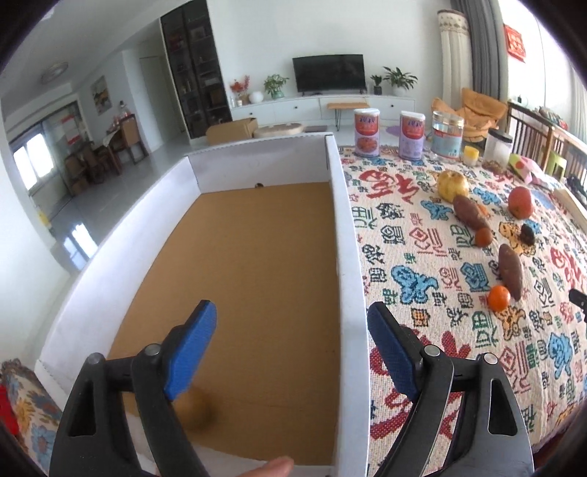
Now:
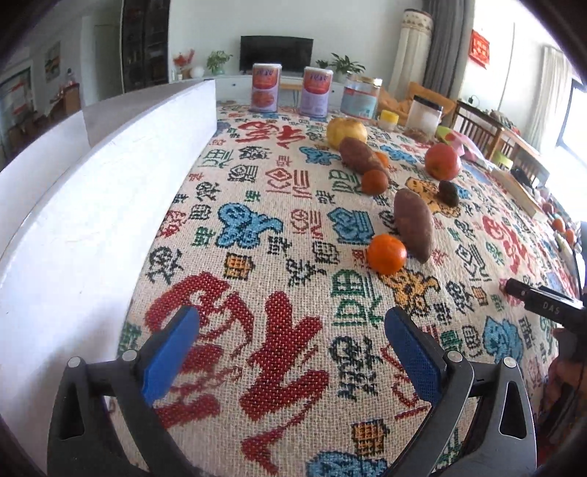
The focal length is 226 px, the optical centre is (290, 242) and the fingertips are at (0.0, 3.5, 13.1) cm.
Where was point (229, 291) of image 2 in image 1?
[420, 335]
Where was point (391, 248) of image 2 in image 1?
[502, 295]
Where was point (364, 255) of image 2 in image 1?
[485, 299]
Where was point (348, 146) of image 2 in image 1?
[461, 205]
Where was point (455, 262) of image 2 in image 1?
[534, 295]
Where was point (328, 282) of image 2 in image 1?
[470, 321]
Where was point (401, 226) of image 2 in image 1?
[504, 275]
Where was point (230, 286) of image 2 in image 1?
[420, 331]
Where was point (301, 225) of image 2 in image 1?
[448, 281]
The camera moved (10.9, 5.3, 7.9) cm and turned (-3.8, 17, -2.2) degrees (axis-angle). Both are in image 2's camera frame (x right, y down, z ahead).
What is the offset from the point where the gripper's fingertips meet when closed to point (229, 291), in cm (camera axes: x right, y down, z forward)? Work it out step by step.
Same point in image 1: (420, 335)
Lens distortion: too large to triangulate
Estimated depth: about 14.7 cm
Right of the camera: about -4.2 cm
Down from the camera: about 3.4 cm
From the fingertips = (right, down, depth) - fingertips = (-4.2, 3.4, 14.7) - (0.0, 3.5, 13.1) = (-4.2, -0.1, 1.6) cm
Between the fingers? no
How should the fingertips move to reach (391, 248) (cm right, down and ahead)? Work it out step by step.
Same point in image 1: (502, 295)
Lens distortion: too large to triangulate
Estimated depth: about 15.8 cm
Right of the camera: about 7.6 cm
Down from the camera: about 0.5 cm
From the fingertips = (right, down, depth) - fingertips = (7.6, 0.5, 15.8) - (0.0, 3.5, 13.1) = (7.6, -3.0, 2.7) cm
Between the fingers? no
